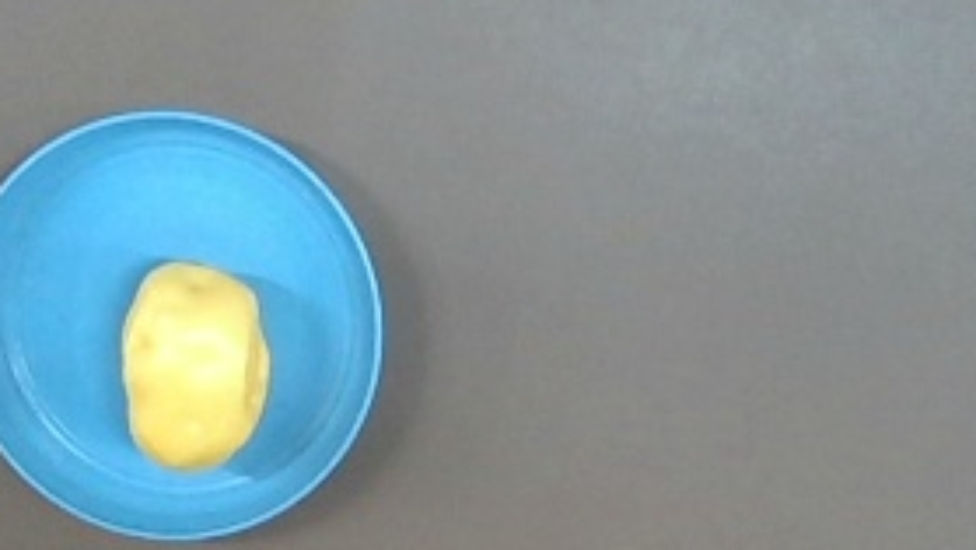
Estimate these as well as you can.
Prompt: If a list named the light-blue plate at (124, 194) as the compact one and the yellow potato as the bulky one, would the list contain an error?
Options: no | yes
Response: yes

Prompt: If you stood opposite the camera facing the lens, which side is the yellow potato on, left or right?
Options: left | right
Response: right

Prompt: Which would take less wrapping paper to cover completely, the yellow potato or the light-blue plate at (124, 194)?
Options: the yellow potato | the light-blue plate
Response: the yellow potato

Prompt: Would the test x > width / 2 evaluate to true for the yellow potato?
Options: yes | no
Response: no

